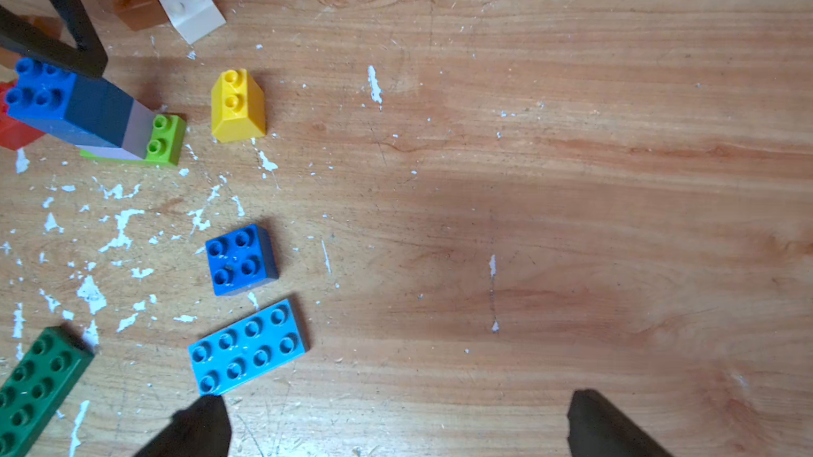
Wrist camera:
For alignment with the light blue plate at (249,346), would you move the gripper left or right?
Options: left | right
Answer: left
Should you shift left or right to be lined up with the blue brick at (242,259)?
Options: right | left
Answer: left
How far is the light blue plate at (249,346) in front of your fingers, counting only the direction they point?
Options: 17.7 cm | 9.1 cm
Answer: 9.1 cm
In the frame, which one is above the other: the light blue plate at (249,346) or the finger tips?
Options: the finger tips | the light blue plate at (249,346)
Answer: the light blue plate at (249,346)
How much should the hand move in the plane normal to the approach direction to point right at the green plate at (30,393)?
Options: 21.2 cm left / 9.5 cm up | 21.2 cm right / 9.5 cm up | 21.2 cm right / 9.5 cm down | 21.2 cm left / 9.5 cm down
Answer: 21.2 cm left / 9.5 cm down
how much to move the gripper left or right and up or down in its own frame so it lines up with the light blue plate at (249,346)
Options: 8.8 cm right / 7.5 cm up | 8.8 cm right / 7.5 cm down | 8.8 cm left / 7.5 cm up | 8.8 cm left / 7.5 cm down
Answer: 8.8 cm left / 7.5 cm down
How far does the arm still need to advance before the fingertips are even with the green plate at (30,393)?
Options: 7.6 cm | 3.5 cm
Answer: 7.6 cm
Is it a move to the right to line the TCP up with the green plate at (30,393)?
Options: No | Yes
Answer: No
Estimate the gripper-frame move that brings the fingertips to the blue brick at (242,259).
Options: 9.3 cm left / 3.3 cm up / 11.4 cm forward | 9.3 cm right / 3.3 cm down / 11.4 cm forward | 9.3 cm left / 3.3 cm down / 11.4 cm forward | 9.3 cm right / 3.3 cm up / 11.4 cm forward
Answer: 9.3 cm left / 3.3 cm down / 11.4 cm forward
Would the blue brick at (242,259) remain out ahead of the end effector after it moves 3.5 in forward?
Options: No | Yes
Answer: Yes
